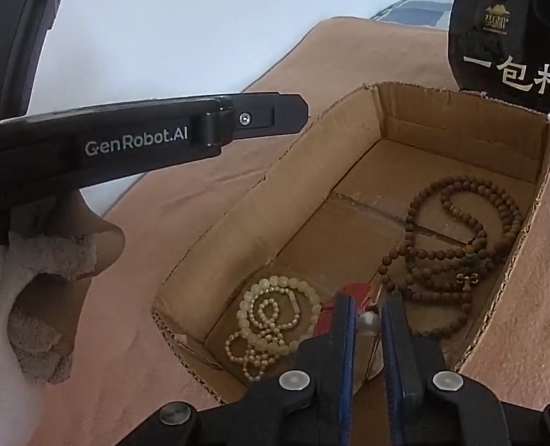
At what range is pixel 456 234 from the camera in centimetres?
24.6

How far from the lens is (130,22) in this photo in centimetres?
39.1

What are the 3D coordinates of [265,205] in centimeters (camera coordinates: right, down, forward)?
(-0.7, -1.3, 28.1)

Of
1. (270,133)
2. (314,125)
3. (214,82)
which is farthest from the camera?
(214,82)

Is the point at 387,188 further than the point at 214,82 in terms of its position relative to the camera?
No

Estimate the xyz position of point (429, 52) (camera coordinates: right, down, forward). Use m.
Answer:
(0.191, -0.221, 0.429)

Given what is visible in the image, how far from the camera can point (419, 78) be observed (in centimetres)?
40.0

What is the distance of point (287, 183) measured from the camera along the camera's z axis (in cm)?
28.8

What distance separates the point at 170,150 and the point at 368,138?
10.33 inches

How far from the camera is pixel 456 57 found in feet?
1.010

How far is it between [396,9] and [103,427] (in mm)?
760

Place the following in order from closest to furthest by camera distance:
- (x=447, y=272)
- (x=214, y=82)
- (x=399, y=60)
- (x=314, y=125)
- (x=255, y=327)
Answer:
(x=447, y=272), (x=255, y=327), (x=314, y=125), (x=399, y=60), (x=214, y=82)

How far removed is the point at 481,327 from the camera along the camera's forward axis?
14.6 cm

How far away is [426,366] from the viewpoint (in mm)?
83

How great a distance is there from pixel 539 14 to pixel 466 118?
0.385 ft

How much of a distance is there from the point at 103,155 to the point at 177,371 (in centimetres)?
22.3

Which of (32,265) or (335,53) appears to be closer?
(32,265)

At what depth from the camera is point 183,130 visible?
0.103m

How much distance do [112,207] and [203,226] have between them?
181mm

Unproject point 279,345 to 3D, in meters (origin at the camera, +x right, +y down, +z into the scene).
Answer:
(0.001, 0.078, 0.237)

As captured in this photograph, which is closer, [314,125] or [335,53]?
[314,125]

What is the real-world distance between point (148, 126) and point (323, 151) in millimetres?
223

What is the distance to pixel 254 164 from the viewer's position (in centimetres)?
39.0
